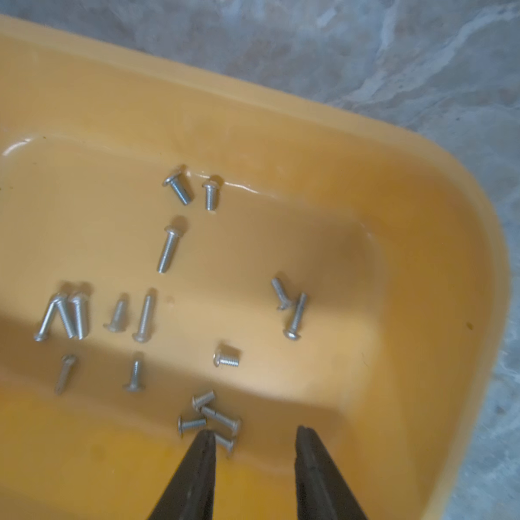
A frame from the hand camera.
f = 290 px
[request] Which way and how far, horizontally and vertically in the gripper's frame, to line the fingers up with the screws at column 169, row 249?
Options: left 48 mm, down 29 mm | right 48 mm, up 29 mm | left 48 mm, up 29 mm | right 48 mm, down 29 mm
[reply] left 48 mm, up 29 mm
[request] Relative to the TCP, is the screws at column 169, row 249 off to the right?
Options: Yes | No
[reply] No
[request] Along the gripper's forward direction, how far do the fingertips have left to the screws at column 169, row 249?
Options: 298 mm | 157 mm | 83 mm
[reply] 83 mm
